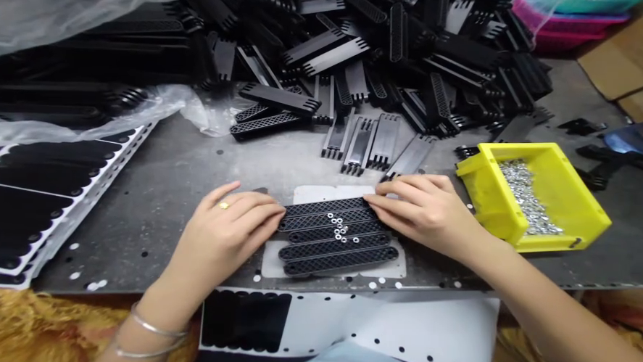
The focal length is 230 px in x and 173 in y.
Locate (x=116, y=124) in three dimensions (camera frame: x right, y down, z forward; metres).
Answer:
(-0.252, -0.091, 0.270)

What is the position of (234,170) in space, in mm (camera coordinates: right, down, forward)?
(-134, -24, 353)

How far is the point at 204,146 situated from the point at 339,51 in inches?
12.47

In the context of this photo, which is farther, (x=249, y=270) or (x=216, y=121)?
(x=216, y=121)

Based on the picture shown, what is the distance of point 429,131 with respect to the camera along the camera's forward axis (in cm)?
38.8

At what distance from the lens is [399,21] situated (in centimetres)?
33.3

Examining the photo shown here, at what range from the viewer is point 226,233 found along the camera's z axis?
22.2 cm

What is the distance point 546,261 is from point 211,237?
434 millimetres

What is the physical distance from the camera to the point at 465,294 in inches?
13.51

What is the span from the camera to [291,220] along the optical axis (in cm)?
29.9

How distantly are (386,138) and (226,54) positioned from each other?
1.090 feet

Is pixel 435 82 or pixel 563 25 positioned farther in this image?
pixel 563 25

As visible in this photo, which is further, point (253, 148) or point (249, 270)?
point (253, 148)

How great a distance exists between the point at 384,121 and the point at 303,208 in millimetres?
235

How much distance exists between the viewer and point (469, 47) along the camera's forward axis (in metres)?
0.38

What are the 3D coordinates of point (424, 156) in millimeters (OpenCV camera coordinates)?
(169, -56, 374)

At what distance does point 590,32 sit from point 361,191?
65.9 centimetres

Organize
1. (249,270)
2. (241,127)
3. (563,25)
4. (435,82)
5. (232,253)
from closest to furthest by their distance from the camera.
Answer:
(232,253) → (249,270) → (241,127) → (435,82) → (563,25)

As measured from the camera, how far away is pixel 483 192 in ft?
1.08

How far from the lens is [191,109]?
0.36 m

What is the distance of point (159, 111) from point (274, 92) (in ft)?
0.53

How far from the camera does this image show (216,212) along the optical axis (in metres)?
0.24

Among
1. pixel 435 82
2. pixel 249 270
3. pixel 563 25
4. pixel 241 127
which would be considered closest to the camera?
pixel 249 270
